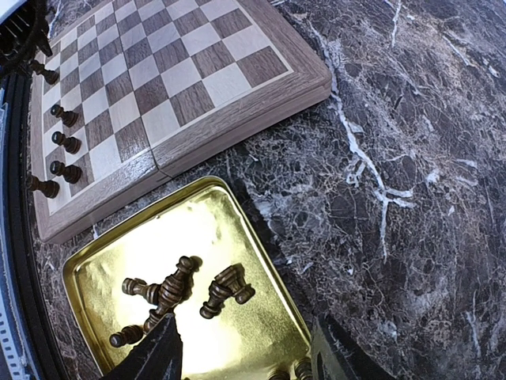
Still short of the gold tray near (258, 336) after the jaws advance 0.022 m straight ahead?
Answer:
Yes
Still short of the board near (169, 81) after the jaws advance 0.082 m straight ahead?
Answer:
Yes
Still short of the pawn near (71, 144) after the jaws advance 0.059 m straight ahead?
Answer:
Yes
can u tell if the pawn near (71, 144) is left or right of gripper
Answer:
left
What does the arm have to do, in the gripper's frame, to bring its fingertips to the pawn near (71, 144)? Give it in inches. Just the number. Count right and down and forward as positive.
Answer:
-6.1, -1.4, 5.5
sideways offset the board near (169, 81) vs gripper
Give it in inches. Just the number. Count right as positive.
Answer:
-2.5
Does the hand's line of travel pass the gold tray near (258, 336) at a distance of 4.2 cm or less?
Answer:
No
